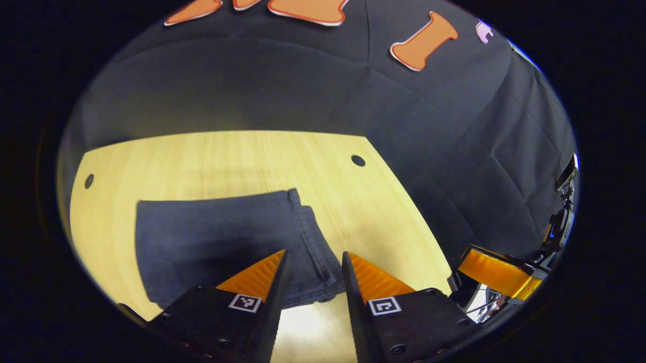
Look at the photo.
Question: Depth reading at pixel (365, 294)?
Options: 6.8cm | 2.0cm | 3.7cm | 1.0cm
Answer: 6.8cm

Question: How far into the scene is pixel (176, 198), counting from the camera?
Options: 12.4cm | 25.5cm | 6.0cm
Answer: 25.5cm

Question: Seen from the camera, which is farther off, pixel (188, 272) or pixel (177, 178)?
Options: pixel (188, 272) | pixel (177, 178)
Answer: pixel (177, 178)

Question: How far is pixel (177, 178) to pixel (188, 272)?
Options: 22.1cm | 43.0cm | 83.8cm
Answer: 22.1cm

Question: Say the depth of pixel (382, 286).
Options: 10.6cm | 7.3cm | 15.5cm | 5.0cm
Answer: 7.3cm

